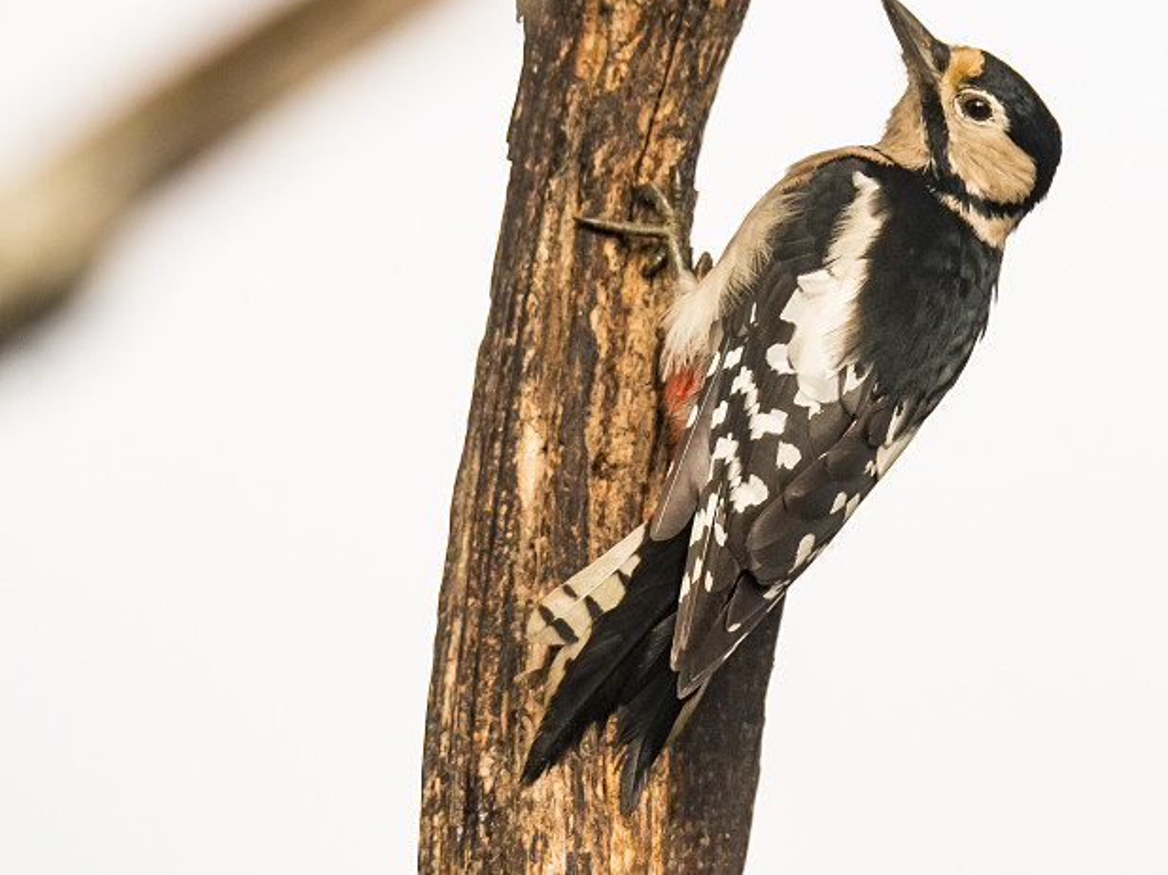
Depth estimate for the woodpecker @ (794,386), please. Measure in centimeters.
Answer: 51.8 centimeters
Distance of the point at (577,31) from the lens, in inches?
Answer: 19.8 inches
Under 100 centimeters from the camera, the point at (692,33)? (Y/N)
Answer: Y
